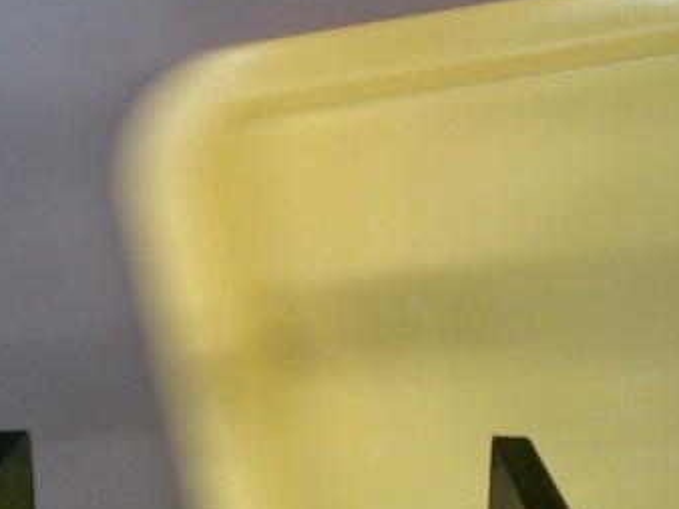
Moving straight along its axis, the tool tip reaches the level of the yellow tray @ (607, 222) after 3 in.
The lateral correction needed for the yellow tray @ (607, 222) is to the right.
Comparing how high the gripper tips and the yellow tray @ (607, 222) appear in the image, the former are lower.
